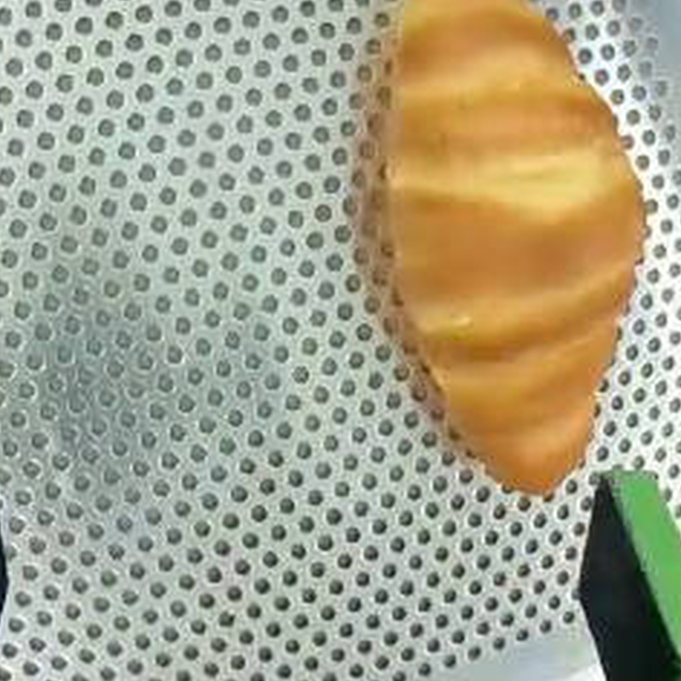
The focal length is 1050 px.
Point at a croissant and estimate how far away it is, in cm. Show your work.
Location: (515, 214)
Endpoints: (390, 222), (644, 222)
Size in pixels = 644 − 390 = 254 px
True size ≈ 6.5 cm
Depth = focal length × true size ÷ size in pixels = 1050 × 6.5 ÷ 254 = 26.9 cm
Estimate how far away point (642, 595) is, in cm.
10.9
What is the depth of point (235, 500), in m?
0.282
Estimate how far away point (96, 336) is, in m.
0.272
